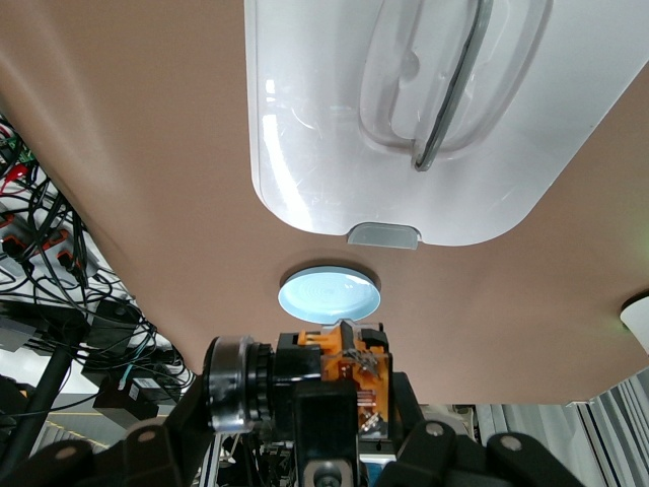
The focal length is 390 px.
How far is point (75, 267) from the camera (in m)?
0.604
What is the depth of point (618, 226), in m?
0.566
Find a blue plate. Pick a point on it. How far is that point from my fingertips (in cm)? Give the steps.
Where the fingertips would meet: at (300, 388), depth: about 16.4 cm
Blue plate: at (326, 294), depth: about 71.0 cm
Forward = object depth - fingertip depth = 71.0 - 16.4 = 54.6 cm
Right of the fingertips: about 1.0 cm
Down from the fingertips: about 3.0 cm
Straight-line distance = sqrt(forward^2 + right^2 + down^2) = sqrt(54.6^2 + 1.0^2 + 3.0^2) = 54.7 cm
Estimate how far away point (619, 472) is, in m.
1.729
